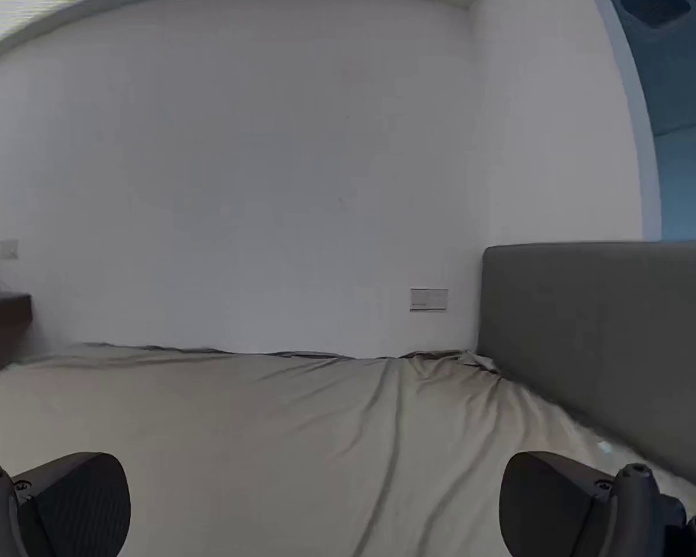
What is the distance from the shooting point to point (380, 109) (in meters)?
1.386

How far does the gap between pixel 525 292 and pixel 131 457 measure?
50.37 inches

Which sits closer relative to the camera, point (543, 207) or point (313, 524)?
point (313, 524)

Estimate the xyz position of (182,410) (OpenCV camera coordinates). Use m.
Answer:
(-0.447, 0.357, 0.779)

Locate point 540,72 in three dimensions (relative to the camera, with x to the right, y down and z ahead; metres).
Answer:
(0.753, -0.791, 0.995)

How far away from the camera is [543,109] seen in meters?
1.025

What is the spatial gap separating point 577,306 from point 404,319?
76.6 cm

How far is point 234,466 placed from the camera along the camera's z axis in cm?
57.1

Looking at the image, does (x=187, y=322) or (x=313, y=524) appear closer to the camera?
(x=313, y=524)

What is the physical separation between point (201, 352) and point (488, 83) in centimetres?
185.9

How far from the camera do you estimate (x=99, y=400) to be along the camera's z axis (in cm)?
74.3

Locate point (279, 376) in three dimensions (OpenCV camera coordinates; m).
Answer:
(-0.240, 0.346, 1.120)

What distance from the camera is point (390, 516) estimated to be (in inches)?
17.91

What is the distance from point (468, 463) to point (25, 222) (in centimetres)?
215.2

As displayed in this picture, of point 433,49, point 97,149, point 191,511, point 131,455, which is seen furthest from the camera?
point 433,49

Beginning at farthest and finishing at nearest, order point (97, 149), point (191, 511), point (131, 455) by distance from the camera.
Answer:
point (97, 149)
point (131, 455)
point (191, 511)

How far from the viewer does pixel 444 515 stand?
45.5 centimetres

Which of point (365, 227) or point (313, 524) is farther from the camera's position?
point (365, 227)

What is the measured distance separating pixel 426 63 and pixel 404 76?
0.147 m

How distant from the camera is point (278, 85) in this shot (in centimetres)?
132.5

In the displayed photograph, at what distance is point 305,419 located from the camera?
80.7cm

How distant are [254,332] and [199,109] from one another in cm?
104.6

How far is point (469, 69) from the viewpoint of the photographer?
1.420 meters
